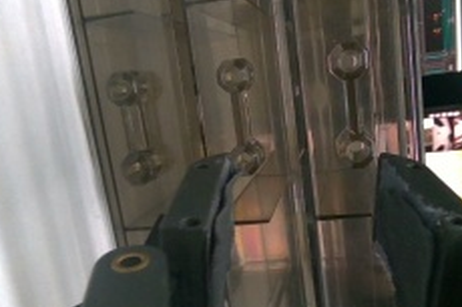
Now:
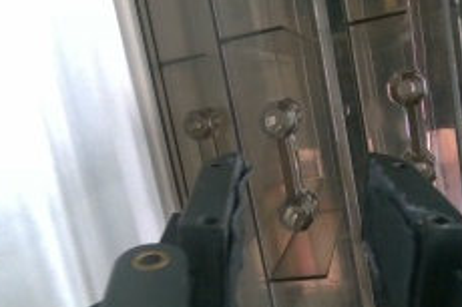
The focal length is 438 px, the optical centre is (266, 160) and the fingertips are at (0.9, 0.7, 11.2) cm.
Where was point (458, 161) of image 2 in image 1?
[398, 143]
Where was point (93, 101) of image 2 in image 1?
out of view
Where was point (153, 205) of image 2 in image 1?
[68, 174]
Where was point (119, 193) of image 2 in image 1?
[23, 160]
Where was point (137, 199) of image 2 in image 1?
[47, 168]
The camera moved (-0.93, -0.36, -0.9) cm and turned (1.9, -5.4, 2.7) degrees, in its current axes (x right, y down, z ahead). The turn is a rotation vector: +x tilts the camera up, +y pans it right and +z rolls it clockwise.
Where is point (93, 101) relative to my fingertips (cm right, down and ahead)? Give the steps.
In image 1: out of view, so can't triangulate
Depth ≈ 12.1 cm
Right of the camera = (x - centre x) × depth / focal length = (93 - 266) × 12.1 / 438 = -4.8 cm
Down from the camera = (y - centre y) × depth / focal length = (101 - 160) × 12.1 / 438 = -1.6 cm
Offset = (right, down, depth) - fingertips = (-4.8, -1.6, 12.1) - (0.9, 0.7, 11.2) = (-5.7, -2.3, 0.9) cm
Between the fingers? no
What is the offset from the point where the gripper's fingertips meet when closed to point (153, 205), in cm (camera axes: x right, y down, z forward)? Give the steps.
In image 1: (68, 174)
Lens distortion: small
With the camera's turn undone = (68, 174) rotated by (-1.9, 5.4, -2.7) degrees = (117, 196)
Disparity in x = 117 - 153 = -36 px
Pixels from centre = 117 - 266 = -149 px
Depth = (focal length × move right - pixels from centre × move ahead) / disparity = (438 × (-0.93) - (-149) × (-0.9)) / (-36) = (-407.34 - 134.1) / (-36) = -541.44 / (-36) = 15.0 cm
Right of the camera = (x - centre x) × depth / focal length = (153 - 266) × 15.0 / 438 = -3.9 cm
Down from the camera = (y - centre y) × depth / focal length = (205 - 160) × 15.0 / 438 = 1.5 cm
Offset = (right, down, depth) - fingertips = (-3.9, 1.5, 15.0) - (0.9, 0.7, 11.2) = (-4.8, 0.8, 3.8) cm
Between the fingers? no
